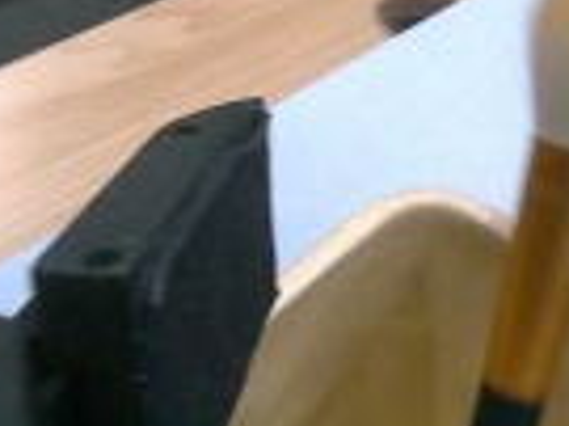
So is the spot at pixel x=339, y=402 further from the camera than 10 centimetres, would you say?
Yep

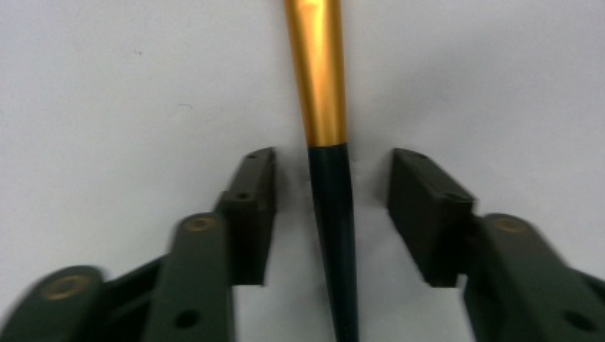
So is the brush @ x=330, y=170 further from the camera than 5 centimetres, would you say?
Yep

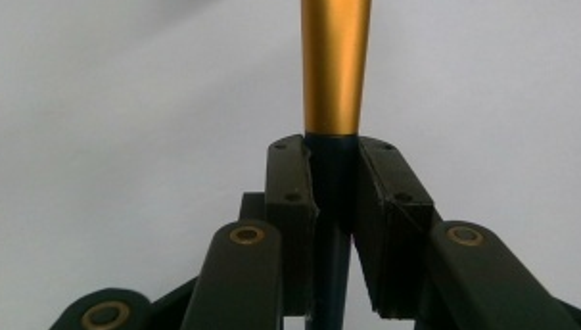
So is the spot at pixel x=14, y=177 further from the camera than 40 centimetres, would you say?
Nope

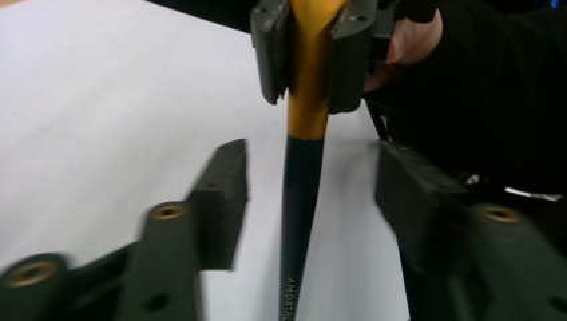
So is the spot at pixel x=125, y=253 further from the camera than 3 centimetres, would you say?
Yep

